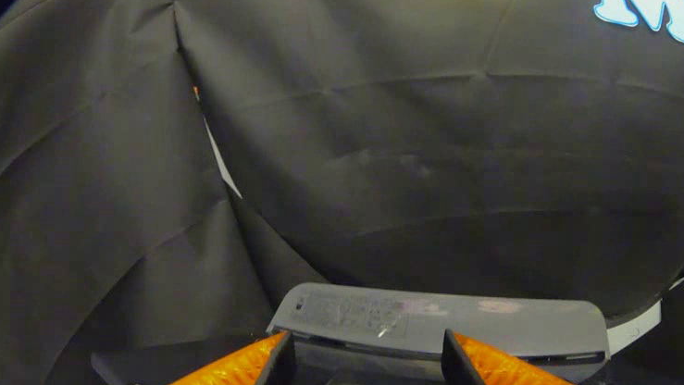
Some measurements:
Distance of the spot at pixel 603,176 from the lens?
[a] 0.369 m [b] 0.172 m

a

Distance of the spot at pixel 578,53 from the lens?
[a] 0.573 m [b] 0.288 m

b

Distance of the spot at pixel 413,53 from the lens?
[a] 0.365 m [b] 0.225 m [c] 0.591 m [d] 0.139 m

a

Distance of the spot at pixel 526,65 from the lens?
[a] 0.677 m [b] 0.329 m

b

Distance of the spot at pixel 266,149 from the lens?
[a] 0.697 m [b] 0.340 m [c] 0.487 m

c

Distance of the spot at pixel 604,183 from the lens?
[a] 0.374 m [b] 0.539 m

a

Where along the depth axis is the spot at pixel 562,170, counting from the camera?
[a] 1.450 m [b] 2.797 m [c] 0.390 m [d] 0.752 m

c

